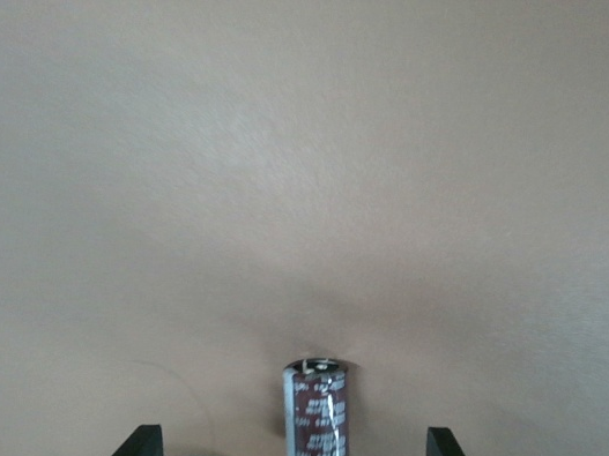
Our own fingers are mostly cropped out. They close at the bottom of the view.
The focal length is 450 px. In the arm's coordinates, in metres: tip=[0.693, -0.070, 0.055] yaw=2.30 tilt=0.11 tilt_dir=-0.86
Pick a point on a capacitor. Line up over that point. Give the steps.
Capacitor: at (316, 419)
Spot straight below the gripper: (307, 415)
Gap right in the picture ≈ 0.003 m
Gap up in the picture ≈ -0.001 m
Picture right, in the arm's axes = (cos(yaw), sin(yaw)) = (cos(2.30), sin(2.30)) = (-0.666, 0.746)
Picture up, in the arm's axes = (-sin(yaw), cos(yaw)) = (-0.746, -0.666)
Move = gap right × picture right + gap up × picture up = 0.003 × (-0.666, 0.746) + (-0.001) × (-0.746, -0.666) = (-0.001, 0.003) m
New position = tip + move = (0.693, -0.070) + (-0.001, 0.003) = (0.692, -0.067) m
Distance to move = √((-0.001)² + 0.003²) = 0.003 m
Lined up before moving (within 0.02 m)? 0.003 < 0.02, so yes
